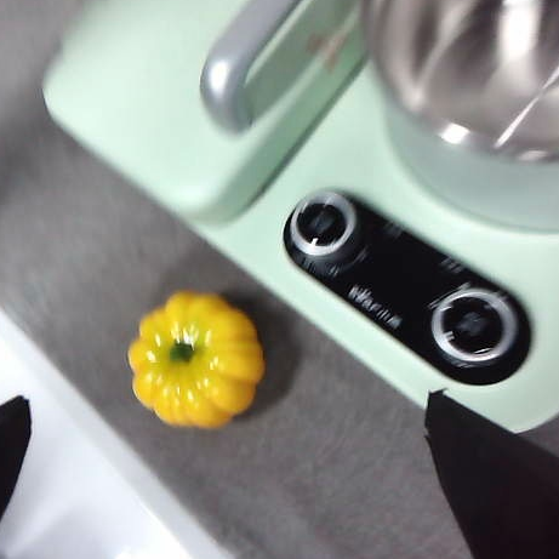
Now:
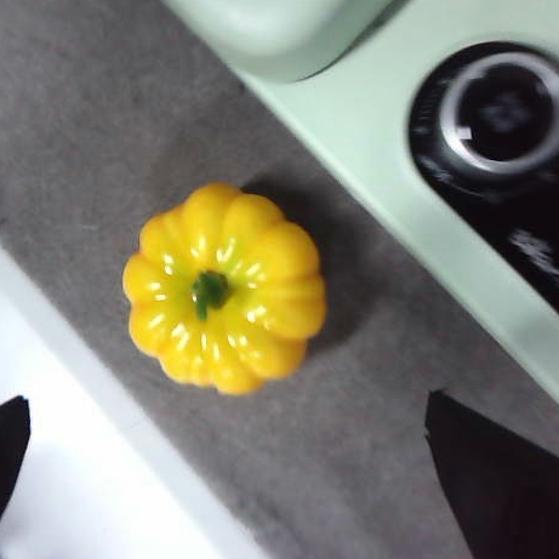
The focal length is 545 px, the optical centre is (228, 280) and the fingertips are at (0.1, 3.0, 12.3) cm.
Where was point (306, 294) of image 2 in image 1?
[245, 347]
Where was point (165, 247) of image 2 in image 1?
[154, 331]
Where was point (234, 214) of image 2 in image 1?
[194, 304]
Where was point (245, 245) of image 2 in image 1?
[202, 321]
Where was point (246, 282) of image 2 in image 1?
[204, 344]
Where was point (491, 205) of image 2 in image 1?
[337, 277]
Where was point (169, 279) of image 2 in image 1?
[157, 349]
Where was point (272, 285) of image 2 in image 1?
[220, 341]
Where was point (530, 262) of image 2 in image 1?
[362, 305]
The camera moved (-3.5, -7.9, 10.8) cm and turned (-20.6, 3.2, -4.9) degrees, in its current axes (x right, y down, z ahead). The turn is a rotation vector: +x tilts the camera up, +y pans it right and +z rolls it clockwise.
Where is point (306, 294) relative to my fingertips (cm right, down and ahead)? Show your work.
Same point in image 1: (245, 347)
Lens distortion: small
Corrected for the turn = (245, 347) rotated by (20.6, -3.2, 4.9) degrees = (217, 148)
Disparity in y = 148 − 294 = -146 px
Pixels from centre = 148 − 280 = -132 px
Depth = (focal length × move down − pixels from centre × move ahead) ÷ disparity = (545 × (-7.9) − (-132) × 10.8) ÷ (-146) = (-4305.5 − (-1425.6)) ÷ (-146) = -2879.9 ÷ (-146) = 19.7 cm
Right of the camera = (x − centre x) × depth ÷ focal length = (306 − 228) × 19.7 ÷ 545 = 2.8 cm
Down from the camera = (y − centre y) × depth ÷ focal length = (294 − 280) × 19.7 ÷ 545 = 0.5 cm
Offset = (right, down, depth) − fingertips = (2.8, 0.5, 19.7) − (0.1, 3.0, 12.3) = (2.7, -2.5, 7.4) cm
Between the fingers? no
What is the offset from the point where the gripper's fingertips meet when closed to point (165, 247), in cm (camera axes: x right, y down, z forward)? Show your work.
Same point in image 1: (154, 331)
Lens distortion: small
Corrected for the turn = (154, 331) rotated by (20.6, -3.2, 4.9) degrees = (124, 123)
Disparity in y = 123 − 247 = -124 px
Pixels from centre = 123 − 280 = -157 px
Depth = (focal length × move down − pixels from centre × move ahead) ÷ disparity = (545 × (-7.9) − (-157) × 10.8) ÷ (-124) = (-4305.5 − (-1695.6)) ÷ (-124) = -2609.9 ÷ (-124) = 21.0 cm
Right of the camera = (x − centre x) × depth ÷ focal length = (165 − 228) × 21.0 ÷ 545 = -2.4 cm
Down from the camera = (y − centre y) × depth ÷ focal length = (247 − 280) × 21.0 ÷ 545 = -1.3 cm
Offset = (right, down, depth) − fingertips = (-2.4, -1.3, 21.0) − (0.1, 3.0, 12.3) = (-2.5, -4.3, 8.7) cm
Between the fingers? no
